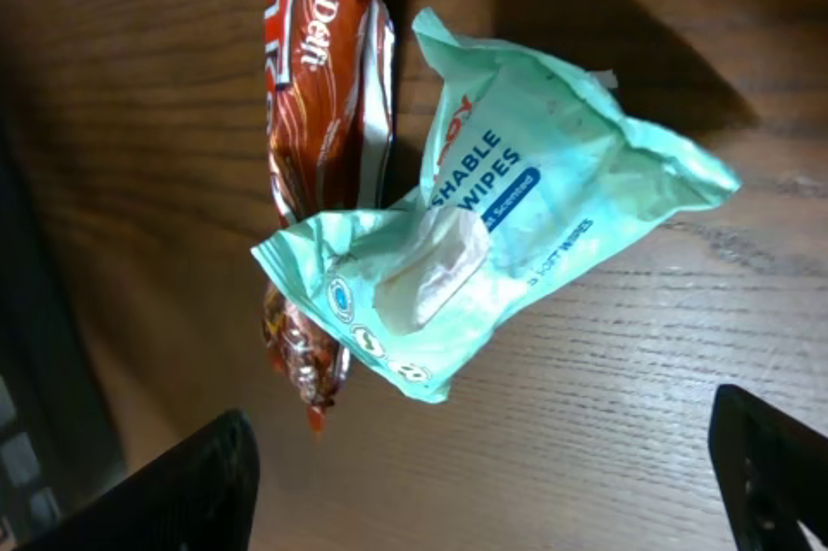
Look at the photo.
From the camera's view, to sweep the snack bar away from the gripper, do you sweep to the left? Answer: yes
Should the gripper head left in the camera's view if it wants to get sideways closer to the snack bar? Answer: yes
